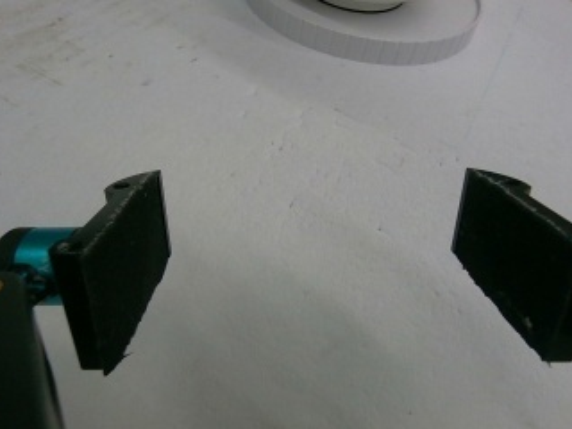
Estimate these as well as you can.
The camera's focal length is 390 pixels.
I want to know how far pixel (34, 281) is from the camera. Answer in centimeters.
I'd estimate 7.5 cm.
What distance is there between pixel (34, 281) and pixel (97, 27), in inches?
About 7.8 in apart.
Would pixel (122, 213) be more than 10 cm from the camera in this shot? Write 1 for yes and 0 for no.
0
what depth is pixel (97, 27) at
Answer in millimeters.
Its depth is about 221 mm.
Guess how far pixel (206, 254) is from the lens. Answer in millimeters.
Its depth is about 141 mm.
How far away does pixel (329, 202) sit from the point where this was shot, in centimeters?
16.3 cm, roughly.
